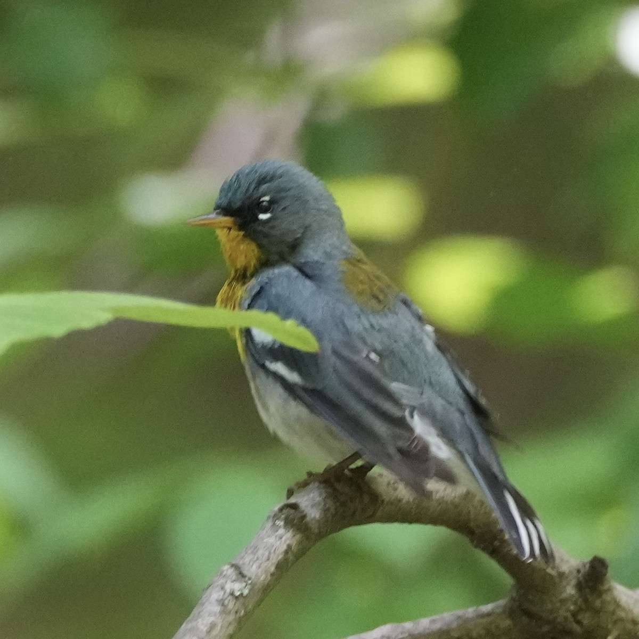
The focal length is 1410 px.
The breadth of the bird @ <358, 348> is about 0.04 meters.
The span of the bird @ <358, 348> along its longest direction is 0.10 meters.
